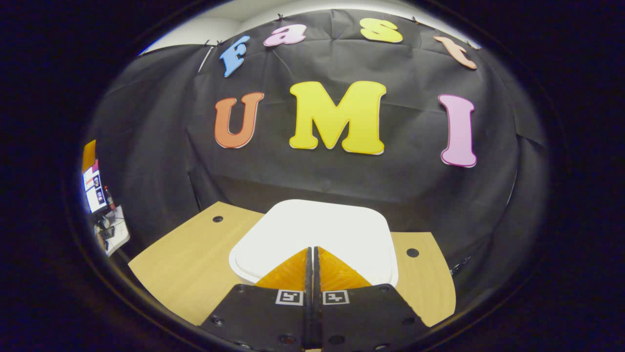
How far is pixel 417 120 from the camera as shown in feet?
1.326

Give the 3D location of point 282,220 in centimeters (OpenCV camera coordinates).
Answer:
(-5.3, 7.6, 25.6)

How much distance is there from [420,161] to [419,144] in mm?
67

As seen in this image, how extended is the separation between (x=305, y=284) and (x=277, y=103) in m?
0.640

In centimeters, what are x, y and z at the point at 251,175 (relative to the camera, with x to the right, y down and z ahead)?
(-27.3, -2.8, 65.0)

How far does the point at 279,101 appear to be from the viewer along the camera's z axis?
53.5cm

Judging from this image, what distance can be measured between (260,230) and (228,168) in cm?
59.4

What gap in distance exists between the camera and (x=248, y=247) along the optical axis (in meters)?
0.177

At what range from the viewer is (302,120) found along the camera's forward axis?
0.527 meters

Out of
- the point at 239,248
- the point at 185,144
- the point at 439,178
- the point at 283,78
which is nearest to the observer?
the point at 239,248

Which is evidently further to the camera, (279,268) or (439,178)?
(439,178)

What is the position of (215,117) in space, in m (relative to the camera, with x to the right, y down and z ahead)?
(-0.528, -0.387, 0.644)

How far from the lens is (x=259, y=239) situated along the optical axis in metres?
0.202

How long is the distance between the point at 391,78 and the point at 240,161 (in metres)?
0.739

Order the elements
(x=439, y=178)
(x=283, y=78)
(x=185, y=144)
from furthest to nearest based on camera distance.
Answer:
(x=185, y=144)
(x=283, y=78)
(x=439, y=178)

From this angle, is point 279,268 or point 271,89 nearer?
point 279,268

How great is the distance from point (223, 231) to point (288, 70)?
812 millimetres

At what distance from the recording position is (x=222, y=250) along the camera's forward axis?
43.5 cm

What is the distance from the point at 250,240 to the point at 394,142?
1.666ft

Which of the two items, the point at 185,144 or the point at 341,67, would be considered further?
the point at 185,144

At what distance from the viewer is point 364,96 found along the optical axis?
0.444 metres

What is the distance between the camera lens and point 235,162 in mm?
659

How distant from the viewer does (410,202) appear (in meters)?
0.499
